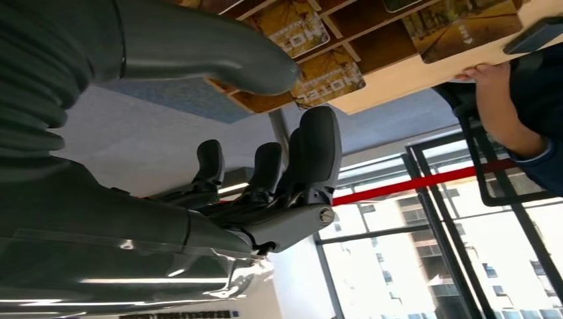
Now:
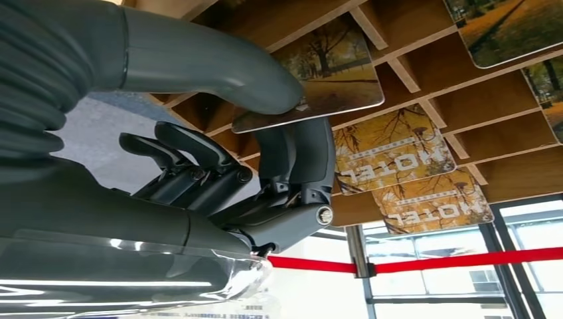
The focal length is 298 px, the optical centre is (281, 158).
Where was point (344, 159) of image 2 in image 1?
hidden
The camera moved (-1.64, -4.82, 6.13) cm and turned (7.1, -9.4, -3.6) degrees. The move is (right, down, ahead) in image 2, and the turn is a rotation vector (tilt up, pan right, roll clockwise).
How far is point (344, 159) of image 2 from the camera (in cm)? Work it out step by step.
Same point in image 1: hidden, so can't triangulate
Depth ≈ 16.4 cm
